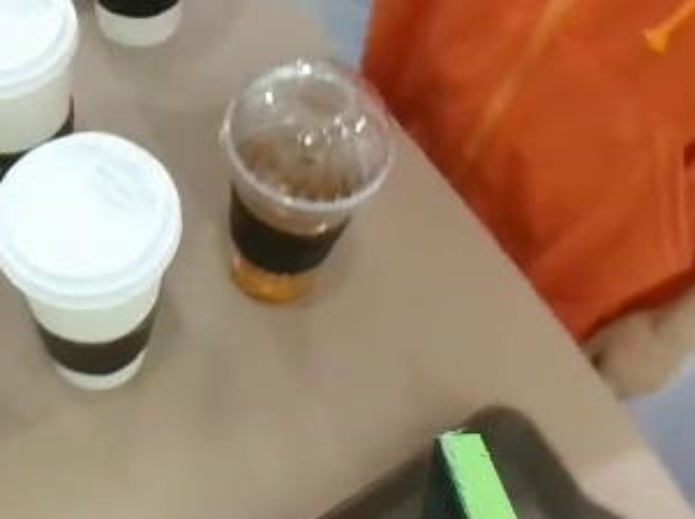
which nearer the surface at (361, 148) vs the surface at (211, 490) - The surface at (361, 148).
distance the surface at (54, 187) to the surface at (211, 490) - 21 cm.
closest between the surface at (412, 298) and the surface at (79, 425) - The surface at (79, 425).
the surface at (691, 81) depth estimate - 50 cm.
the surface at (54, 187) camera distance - 37 cm.
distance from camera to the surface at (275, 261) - 49 cm.
